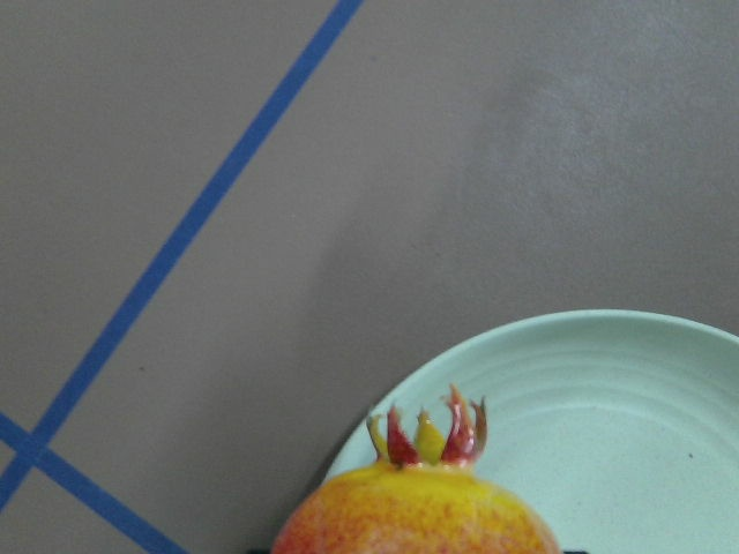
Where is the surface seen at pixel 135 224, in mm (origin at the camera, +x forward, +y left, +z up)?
(250, 110, 24)

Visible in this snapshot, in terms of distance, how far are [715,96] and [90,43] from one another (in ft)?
0.97

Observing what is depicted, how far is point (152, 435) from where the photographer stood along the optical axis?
0.790 ft

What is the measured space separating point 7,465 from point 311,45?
23.9 cm

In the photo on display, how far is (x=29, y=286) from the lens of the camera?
0.25 metres

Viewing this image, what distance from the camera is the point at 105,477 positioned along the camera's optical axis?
24.0cm

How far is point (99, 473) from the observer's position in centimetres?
24.0

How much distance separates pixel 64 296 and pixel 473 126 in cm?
20.7

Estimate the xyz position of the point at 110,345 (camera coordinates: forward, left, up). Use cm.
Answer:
(24.4, 11.9, -3.2)

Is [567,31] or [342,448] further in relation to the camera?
[567,31]

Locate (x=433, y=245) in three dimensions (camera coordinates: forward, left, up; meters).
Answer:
(0.241, -0.029, 0.013)

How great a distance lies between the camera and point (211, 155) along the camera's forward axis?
25.1 cm

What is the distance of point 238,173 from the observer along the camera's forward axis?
0.25 meters

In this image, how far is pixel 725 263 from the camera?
23.3 centimetres

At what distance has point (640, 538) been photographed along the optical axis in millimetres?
216

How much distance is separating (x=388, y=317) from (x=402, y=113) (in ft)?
0.31

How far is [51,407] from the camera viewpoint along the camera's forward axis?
9.61 inches

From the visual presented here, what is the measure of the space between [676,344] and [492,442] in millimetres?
84

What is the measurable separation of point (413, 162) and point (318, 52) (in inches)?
2.72

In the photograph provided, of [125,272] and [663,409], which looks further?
[125,272]

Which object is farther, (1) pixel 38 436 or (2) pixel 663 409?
(1) pixel 38 436
